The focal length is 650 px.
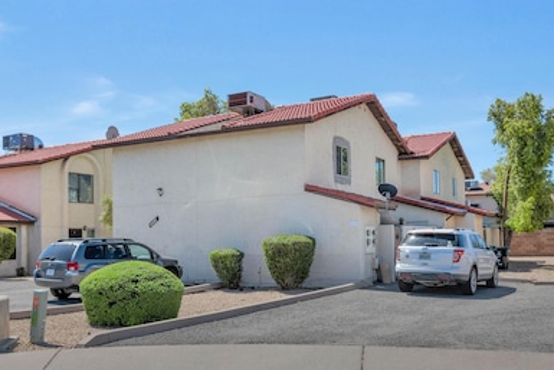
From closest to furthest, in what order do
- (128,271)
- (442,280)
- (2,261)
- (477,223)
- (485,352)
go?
(485,352), (128,271), (442,280), (2,261), (477,223)

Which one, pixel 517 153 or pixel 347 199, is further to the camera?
pixel 517 153

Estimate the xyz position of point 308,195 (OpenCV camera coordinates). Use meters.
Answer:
(0.97, 0.31, 20.20)

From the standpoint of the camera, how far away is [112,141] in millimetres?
24556

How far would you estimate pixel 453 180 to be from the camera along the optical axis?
3658cm

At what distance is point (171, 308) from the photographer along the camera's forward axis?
11.9 metres

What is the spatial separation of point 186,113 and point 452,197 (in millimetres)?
20708

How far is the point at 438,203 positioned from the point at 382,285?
12.8 m

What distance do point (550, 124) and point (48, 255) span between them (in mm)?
26177

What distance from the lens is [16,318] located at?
499 inches

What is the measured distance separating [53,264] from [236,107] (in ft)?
32.5

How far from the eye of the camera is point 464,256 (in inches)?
655

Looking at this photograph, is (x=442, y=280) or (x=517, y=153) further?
(x=517, y=153)

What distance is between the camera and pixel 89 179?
3418 cm

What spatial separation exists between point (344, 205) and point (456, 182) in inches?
764

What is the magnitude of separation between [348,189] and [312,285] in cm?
472

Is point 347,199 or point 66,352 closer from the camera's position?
point 66,352

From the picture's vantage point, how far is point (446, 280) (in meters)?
16.5

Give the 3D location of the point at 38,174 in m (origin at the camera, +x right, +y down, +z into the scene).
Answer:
(-11.49, -0.48, 31.37)

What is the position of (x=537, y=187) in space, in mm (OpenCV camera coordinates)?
(13163, 153, 33264)

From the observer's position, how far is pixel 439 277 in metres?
16.6

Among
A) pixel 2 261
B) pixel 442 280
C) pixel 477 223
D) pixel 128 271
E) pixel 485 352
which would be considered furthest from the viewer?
pixel 477 223

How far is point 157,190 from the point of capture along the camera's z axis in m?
23.5
